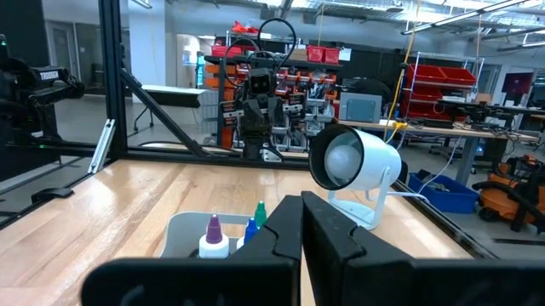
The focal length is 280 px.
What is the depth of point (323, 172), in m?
0.495
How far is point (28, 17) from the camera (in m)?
2.231
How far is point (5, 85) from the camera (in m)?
0.624
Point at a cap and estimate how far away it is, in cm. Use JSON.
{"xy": [215, 237], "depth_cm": 24.8}
